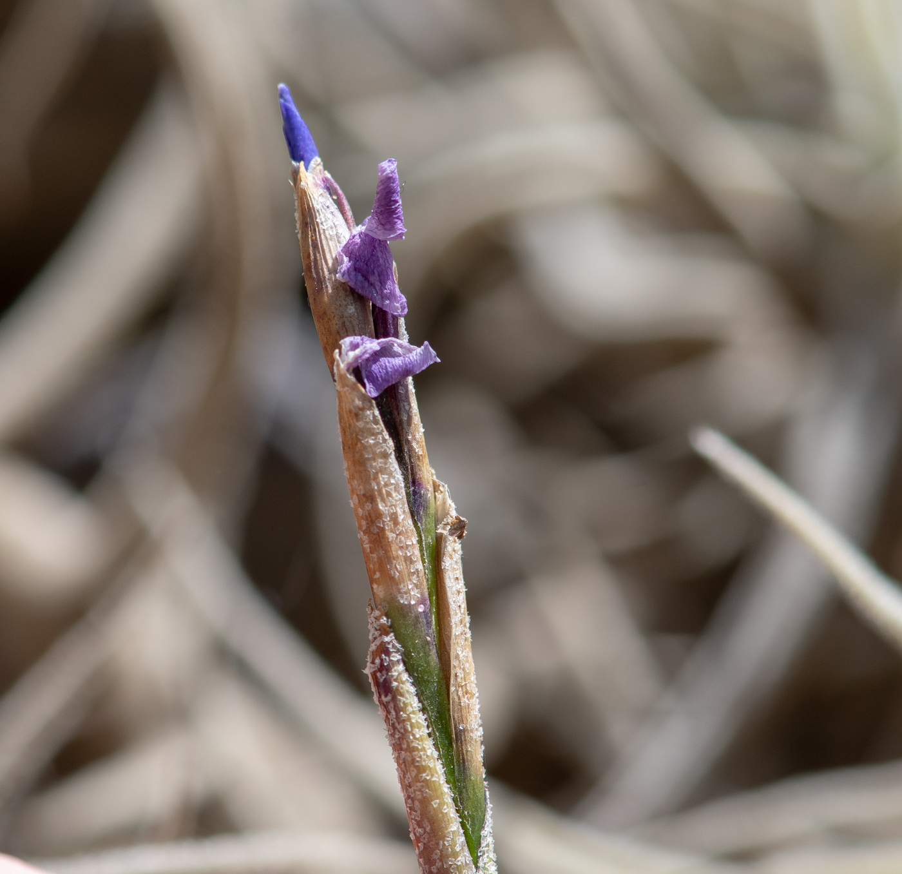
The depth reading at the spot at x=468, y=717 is 4.4cm.
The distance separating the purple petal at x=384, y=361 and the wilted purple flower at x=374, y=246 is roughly 0.4cm.
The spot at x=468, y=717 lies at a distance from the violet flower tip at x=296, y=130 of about 2.3cm.
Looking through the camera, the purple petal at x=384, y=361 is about 4.3cm away.
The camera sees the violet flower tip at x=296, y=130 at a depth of 4.7cm.
